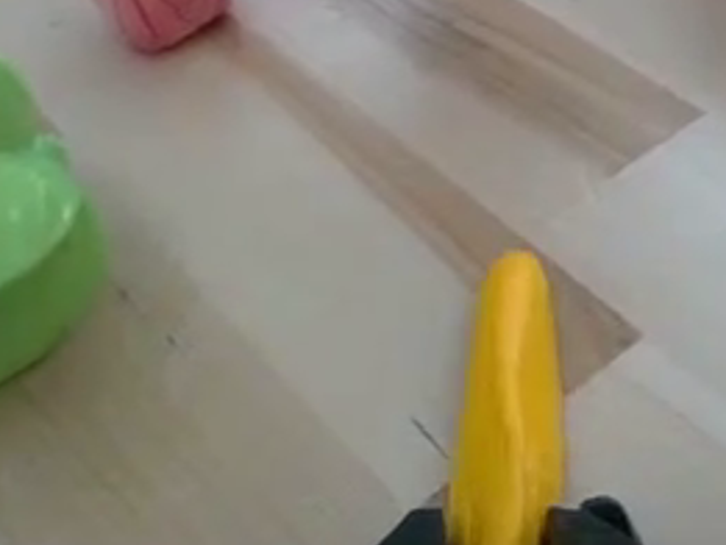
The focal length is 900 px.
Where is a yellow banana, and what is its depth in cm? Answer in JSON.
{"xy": [504, 487], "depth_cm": 10.5}
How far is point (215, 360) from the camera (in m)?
0.13
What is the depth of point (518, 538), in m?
0.10
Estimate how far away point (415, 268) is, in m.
0.14
